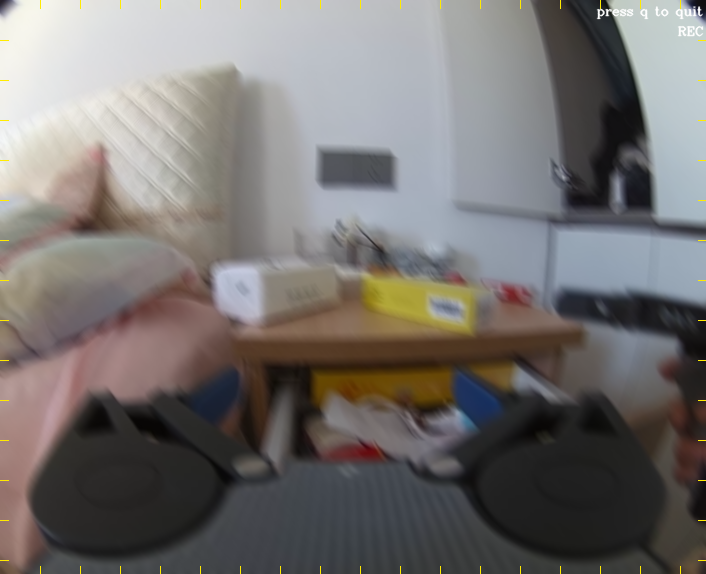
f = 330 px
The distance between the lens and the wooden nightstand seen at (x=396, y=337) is 12.0 in.
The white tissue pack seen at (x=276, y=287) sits 13.4 in from the camera.
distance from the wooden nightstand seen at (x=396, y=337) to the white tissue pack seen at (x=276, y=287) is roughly 5.4 in
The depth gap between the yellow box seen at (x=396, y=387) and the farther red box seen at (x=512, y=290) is 4.0 in.
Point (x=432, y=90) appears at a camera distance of 27.3 in.
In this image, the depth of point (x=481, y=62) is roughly 26.0 in.
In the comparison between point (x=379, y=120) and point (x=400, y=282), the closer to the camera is point (x=400, y=282).
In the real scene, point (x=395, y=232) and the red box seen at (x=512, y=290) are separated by 13.6 in, point to point.
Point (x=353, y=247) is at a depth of 27.5 in.
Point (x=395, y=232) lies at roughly 29.6 in from the camera.
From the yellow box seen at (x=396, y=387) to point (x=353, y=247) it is 15.4 in.
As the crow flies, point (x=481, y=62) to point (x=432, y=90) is 7.1 in.
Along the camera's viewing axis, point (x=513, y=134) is 27.8 in out.
